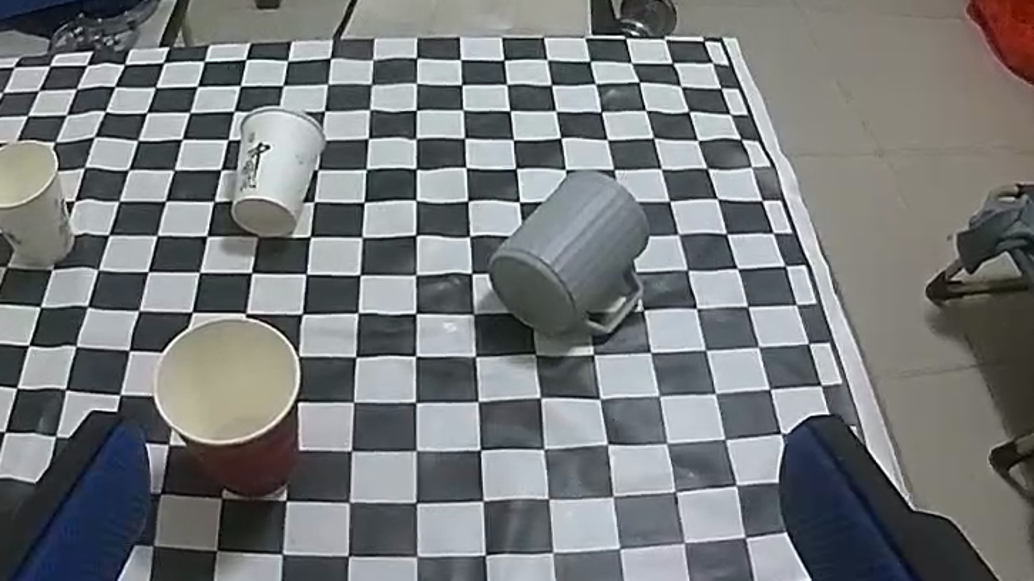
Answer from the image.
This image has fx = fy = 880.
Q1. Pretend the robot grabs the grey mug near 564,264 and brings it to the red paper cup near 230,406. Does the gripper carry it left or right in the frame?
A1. left

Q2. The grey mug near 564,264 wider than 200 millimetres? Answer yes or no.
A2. No.

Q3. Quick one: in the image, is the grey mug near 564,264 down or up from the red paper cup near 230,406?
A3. up

